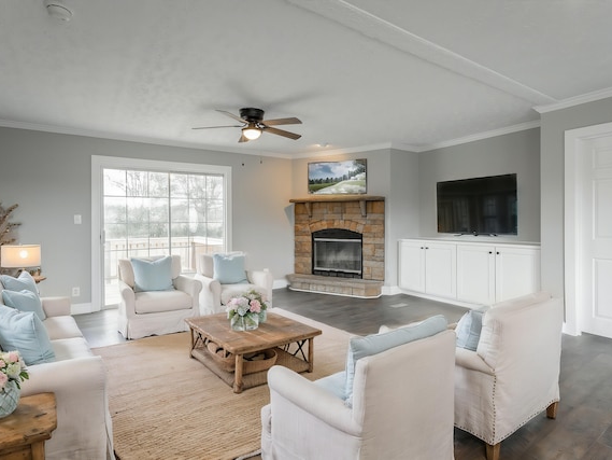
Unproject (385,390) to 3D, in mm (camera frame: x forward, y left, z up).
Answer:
(1511, -313, -630)

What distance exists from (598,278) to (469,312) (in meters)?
2.88

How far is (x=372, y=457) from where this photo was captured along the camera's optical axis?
1.51 m

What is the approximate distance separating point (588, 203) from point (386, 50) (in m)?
2.94

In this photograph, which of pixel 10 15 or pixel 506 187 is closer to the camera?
pixel 10 15

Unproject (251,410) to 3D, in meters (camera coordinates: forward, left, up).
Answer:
(2.65, 0.37, -1.23)

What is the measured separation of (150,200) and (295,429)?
518cm

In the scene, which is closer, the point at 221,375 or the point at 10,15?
the point at 10,15

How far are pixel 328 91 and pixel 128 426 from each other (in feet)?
10.8

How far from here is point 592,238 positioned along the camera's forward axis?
4.13 metres

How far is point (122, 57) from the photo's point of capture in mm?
3069

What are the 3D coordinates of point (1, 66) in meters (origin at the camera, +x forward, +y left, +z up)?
(3.23, 2.50, 1.34)

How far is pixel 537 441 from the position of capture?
7.27 feet

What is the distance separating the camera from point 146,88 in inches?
149

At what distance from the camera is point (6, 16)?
246 centimetres

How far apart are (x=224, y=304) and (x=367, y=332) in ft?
5.83

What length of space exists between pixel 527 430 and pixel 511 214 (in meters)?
3.60

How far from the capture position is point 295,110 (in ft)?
14.9

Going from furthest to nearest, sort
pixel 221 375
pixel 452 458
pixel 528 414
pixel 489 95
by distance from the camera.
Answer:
pixel 489 95 → pixel 221 375 → pixel 528 414 → pixel 452 458

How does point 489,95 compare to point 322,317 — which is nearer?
point 489,95

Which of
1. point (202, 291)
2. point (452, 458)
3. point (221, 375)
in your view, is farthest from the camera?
point (202, 291)

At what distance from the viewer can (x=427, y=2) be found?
2.28 m

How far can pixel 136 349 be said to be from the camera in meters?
3.93
